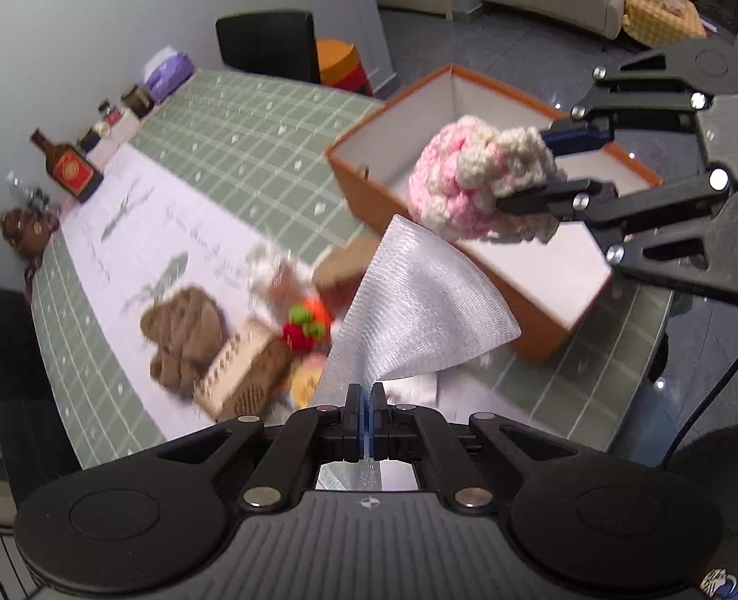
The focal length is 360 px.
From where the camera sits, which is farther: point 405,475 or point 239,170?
point 239,170

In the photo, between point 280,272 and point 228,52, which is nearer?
point 280,272

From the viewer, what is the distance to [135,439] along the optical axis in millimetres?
396

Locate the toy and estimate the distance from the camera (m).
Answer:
(479, 187), 0.152 m

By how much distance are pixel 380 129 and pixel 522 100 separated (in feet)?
0.56

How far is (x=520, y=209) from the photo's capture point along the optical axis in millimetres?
149

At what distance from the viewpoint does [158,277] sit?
497 mm

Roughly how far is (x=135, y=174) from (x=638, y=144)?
1968mm

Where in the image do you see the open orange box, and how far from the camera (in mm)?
[527, 269], 368 mm

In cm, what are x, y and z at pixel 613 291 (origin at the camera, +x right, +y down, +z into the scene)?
(27.0, -1.0, 33.0)

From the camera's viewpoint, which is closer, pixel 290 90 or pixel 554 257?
pixel 554 257

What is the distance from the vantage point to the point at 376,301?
0.17 metres

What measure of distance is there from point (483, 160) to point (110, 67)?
1.09m

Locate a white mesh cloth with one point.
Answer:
(416, 312)

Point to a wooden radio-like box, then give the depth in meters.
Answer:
[242,375], 0.318 meters

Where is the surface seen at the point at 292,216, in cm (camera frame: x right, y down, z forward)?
(-10.5, -11.4, 47.5)

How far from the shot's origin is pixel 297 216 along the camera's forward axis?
1.551 ft

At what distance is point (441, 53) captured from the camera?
1.75 m

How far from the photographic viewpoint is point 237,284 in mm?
451

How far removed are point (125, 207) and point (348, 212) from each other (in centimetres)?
51.4

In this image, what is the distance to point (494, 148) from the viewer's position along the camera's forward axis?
137 millimetres
